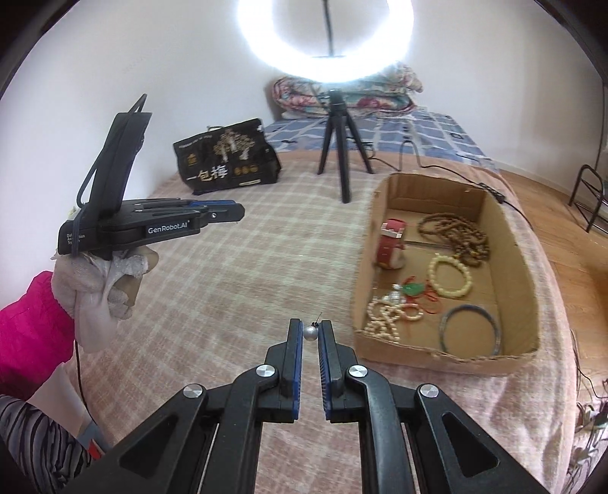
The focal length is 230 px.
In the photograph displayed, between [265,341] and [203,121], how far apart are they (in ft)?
2.817

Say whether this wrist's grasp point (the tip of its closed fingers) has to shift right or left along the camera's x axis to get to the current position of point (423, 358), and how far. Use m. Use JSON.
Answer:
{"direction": "right", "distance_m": 0.082}

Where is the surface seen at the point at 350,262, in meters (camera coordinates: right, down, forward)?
(0.055, -0.002, 0.283)

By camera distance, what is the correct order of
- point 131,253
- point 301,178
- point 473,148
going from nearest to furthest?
point 131,253 < point 301,178 < point 473,148

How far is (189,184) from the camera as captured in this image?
1.624 feet

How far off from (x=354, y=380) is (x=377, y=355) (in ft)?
0.346

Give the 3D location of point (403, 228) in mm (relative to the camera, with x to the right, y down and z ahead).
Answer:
(103, -38, 230)

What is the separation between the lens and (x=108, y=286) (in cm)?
14.3

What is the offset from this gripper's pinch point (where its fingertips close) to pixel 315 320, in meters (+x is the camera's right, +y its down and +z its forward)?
(0.009, 0.021, 0.105)

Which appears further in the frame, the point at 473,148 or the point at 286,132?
the point at 286,132

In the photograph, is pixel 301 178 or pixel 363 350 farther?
pixel 301 178

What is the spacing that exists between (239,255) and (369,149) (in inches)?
19.64

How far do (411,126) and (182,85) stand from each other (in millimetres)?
915

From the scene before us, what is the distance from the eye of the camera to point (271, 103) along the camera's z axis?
1060mm

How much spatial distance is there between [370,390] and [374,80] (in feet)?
3.897

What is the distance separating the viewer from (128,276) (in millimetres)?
158

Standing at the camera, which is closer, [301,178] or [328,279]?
[328,279]

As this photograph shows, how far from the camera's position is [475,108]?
3.171 ft

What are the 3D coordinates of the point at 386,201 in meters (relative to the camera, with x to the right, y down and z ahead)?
(0.121, -0.094, 0.330)

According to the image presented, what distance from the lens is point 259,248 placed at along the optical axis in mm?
328

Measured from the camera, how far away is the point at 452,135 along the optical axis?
72.6cm

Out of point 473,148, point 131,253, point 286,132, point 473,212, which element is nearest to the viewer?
point 131,253

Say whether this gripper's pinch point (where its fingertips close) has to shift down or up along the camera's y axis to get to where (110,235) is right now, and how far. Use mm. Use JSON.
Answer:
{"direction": "up", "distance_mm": 56}

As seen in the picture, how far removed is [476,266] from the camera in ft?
0.782

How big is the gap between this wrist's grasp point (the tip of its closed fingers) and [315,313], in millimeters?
112

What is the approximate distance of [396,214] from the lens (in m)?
0.331
